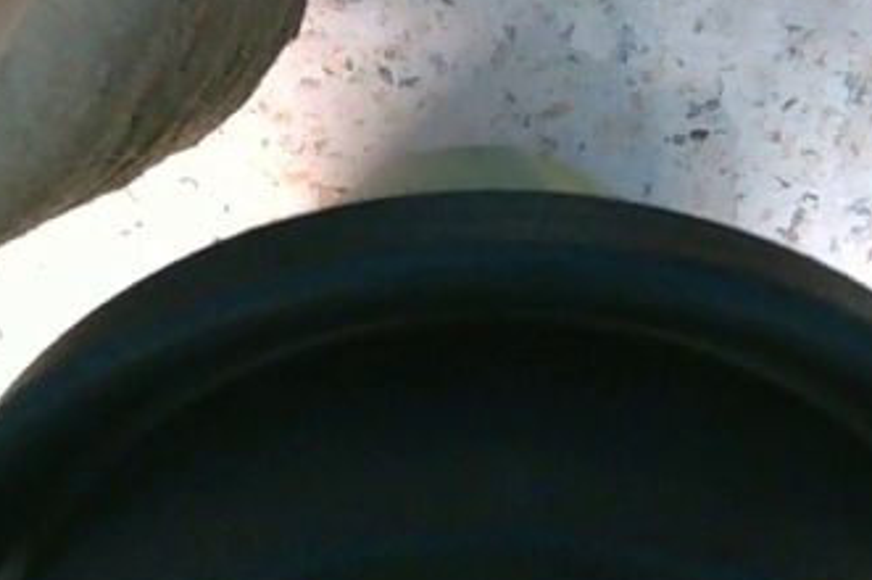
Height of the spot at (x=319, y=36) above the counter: 0 centimetres
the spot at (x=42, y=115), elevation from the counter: 10 centimetres
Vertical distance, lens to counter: 17 centimetres
